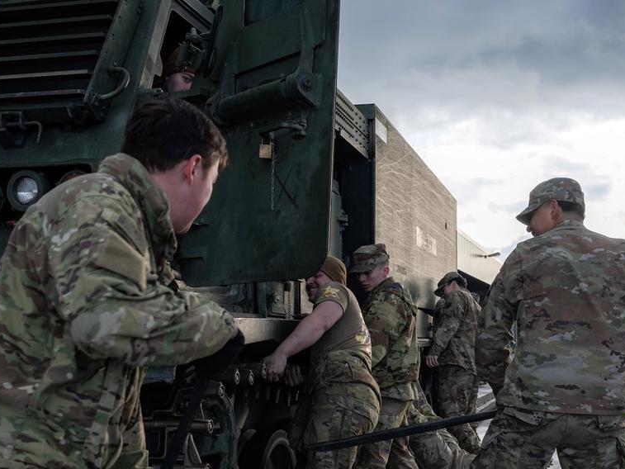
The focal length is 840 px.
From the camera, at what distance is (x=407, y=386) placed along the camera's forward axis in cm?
606

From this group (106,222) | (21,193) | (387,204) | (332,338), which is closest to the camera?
(106,222)

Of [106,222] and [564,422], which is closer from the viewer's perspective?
[106,222]

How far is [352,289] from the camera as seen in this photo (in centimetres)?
726

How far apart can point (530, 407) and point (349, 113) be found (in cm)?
367

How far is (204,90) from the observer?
4246 mm

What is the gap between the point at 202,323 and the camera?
1.86 metres

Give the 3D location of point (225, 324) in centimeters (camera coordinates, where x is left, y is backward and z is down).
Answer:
(20, -193, 21)

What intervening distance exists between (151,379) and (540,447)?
6.46 ft

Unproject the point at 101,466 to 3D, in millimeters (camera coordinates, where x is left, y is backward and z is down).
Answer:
(477, -1906, 523)

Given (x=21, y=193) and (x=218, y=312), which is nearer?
(x=218, y=312)

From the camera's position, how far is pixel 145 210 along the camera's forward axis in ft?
6.46

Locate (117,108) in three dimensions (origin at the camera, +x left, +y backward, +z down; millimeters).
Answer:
(925, -4010, -598)

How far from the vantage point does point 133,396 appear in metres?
2.09

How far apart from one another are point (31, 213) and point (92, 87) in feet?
7.28

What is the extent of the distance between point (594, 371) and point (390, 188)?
416cm

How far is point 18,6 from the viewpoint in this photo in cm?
430

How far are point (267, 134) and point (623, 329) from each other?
1961 millimetres

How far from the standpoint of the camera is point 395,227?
319 inches

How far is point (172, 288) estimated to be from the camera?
2.11 metres

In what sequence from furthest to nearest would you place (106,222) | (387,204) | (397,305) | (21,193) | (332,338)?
1. (387,204)
2. (397,305)
3. (332,338)
4. (21,193)
5. (106,222)

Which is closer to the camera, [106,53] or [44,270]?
[44,270]

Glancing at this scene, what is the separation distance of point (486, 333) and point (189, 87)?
6.84ft
